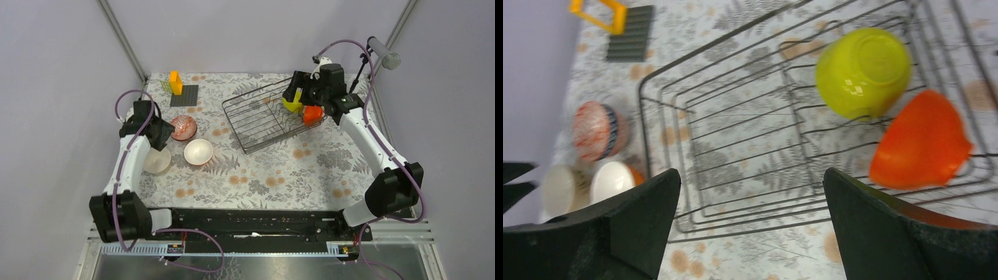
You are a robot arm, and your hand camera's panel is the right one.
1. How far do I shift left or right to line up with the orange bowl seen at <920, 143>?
right: 15.1 cm
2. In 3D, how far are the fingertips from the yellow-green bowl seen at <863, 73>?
19.1 cm
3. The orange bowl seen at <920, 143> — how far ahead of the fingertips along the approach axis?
6.2 cm
